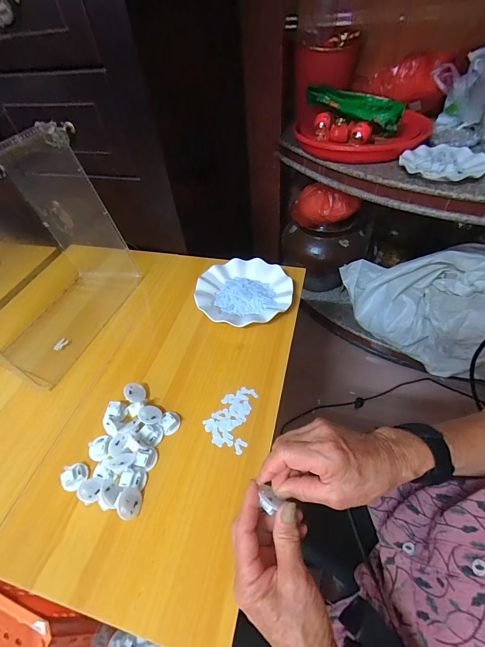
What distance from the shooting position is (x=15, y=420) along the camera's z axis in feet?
1.540

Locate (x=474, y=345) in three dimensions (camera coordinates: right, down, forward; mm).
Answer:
(629, 61, 847)

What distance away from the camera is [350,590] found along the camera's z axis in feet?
1.410

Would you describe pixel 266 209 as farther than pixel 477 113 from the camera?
Yes

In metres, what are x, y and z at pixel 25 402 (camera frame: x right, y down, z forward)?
(-0.337, 0.123, 0.485)

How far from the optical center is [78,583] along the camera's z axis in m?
0.332

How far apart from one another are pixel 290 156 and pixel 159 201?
512 millimetres

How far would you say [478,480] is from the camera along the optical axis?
0.341 m

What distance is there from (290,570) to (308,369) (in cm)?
84.0

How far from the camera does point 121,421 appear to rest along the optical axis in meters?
0.450

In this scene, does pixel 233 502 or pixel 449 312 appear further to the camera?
pixel 449 312

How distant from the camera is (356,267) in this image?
1.074 metres

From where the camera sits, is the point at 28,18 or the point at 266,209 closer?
the point at 28,18

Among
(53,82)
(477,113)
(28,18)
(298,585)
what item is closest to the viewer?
(298,585)

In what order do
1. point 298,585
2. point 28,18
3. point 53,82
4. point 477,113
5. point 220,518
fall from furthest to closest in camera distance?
1. point 477,113
2. point 53,82
3. point 28,18
4. point 220,518
5. point 298,585

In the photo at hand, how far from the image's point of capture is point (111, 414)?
1.483ft

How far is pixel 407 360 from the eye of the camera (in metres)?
1.053

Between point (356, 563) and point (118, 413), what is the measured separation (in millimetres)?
378

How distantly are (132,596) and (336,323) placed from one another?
3.328 feet

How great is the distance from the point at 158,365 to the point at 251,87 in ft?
2.592

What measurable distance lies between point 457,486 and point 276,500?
0.214 metres

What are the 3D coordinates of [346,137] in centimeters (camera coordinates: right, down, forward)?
(27.6, -49.3, 82.9)

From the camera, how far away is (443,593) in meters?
0.286
